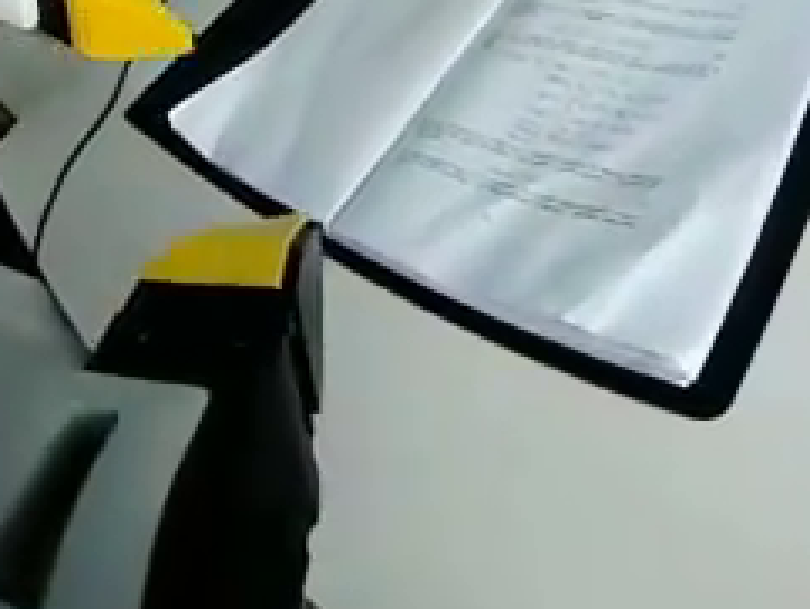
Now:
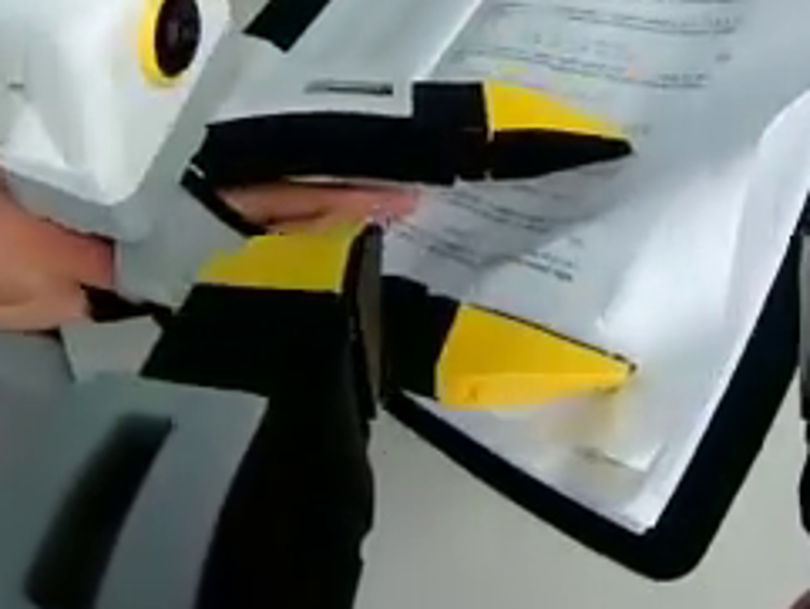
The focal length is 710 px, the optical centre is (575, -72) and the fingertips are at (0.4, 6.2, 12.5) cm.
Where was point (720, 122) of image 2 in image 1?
[721, 110]
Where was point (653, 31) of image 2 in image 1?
[664, 33]
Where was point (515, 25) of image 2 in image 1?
[543, 19]
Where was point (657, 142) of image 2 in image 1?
[670, 117]
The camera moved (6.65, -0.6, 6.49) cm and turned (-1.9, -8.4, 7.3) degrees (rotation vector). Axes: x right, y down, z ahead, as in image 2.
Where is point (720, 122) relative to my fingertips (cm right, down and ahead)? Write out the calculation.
Match in image 1: (721, 110)
Lens distortion: small
Corrected for the turn = (721, 110) rotated by (1.9, 8.4, -7.3) degrees = (854, 65)
Shift in x = 854 - 720 = 134 px
Pixels from centre = 854 - 575 = 279 px
Depth = (focal length · move right - pixels from centre · move ahead) / shift = (710 · 6.65 - 279 · 6.49) / 134 = (4721.5 - 1810.71) / 134 = 2910.79 / 134 = 21.7 cm
Right of the camera ≈ 4.6 cm
Down from the camera ≈ 6.2 cm
Offset = (right, down, depth) - fingertips = (4.6, 6.2, 21.7) - (0.4, 6.2, 12.5) = (4.2, 0.0, 9.2) cm
Between the fingers? no
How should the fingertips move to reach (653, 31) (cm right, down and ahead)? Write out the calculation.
Match in image 1: (664, 33)
Lens distortion: small
Corrected for the turn = (664, 33) rotated by (1.9, 8.4, -7.3) degrees = (783, -7)
Shift in x = 783 - 653 = 130 px
Pixels from centre = 783 - 575 = 208 px
Depth = (focal length · move right - pixels from centre · move ahead) / shift = (710 · 6.65 - 208 · 6.49) / 130 = (4721.5 - 1349.92) / 130 = 3371.58 / 130 = 25.9 cm
Right of the camera = (x - centre x) · depth / focal length = (653 - 575) · 25.9 / 710 = 2.8 cm
Down from the camera = (y - centre y) · depth / focal length = (31 - (-72)) · 25.9 / 710 = 3.8 cm
Offset = (right, down, depth) - fingertips = (2.8, 3.8, 25.9) - (0.4, 6.2, 12.5) = (2.4, -2.4, 13.4) cm
Between the fingers? no
